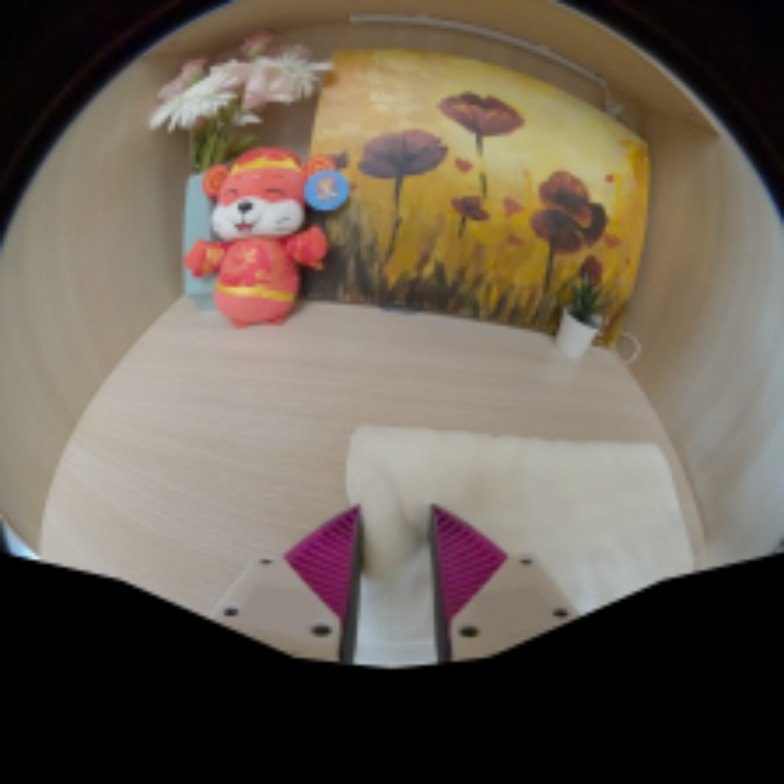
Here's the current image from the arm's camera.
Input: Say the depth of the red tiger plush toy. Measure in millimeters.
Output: 255 millimeters
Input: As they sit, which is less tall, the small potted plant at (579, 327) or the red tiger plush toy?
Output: The small potted plant
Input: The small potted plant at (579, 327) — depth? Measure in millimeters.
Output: 339 millimeters
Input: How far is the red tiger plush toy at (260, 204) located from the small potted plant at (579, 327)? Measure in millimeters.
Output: 405 millimeters
